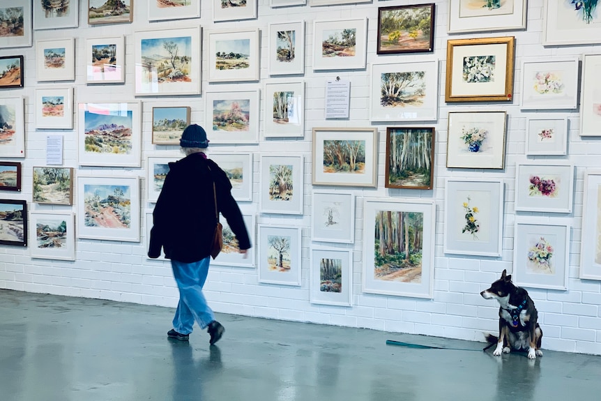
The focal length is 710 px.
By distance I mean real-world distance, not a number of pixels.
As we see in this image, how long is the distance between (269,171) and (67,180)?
2.28m

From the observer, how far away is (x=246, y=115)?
6410mm

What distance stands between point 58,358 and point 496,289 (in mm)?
3060

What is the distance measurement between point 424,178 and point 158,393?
109 inches

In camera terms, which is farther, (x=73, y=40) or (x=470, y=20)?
(x=73, y=40)

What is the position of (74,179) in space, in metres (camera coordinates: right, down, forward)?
(-2.29, -0.21, 7.20)

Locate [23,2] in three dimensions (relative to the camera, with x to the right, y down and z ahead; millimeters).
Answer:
(-2892, -2066, 7410)

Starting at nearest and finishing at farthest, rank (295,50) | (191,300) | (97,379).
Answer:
(97,379)
(191,300)
(295,50)

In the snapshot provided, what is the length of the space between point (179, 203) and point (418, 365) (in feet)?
6.67

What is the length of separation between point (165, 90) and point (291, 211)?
172 cm

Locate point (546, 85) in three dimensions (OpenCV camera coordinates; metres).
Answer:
(1.84, -0.86, 5.30)

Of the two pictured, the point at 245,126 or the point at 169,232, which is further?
the point at 245,126

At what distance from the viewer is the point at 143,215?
22.7 ft

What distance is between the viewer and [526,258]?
17.7 ft

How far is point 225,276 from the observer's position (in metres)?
6.57

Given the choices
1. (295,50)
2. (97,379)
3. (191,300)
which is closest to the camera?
(97,379)

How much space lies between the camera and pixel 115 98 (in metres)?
6.97

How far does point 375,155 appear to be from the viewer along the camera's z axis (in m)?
5.88

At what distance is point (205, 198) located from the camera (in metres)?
5.18

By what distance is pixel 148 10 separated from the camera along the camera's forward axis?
6.78 meters

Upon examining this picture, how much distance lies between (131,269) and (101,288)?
0.42 metres

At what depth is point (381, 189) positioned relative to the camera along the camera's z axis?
5.91 metres

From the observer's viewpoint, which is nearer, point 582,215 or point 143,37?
point 582,215
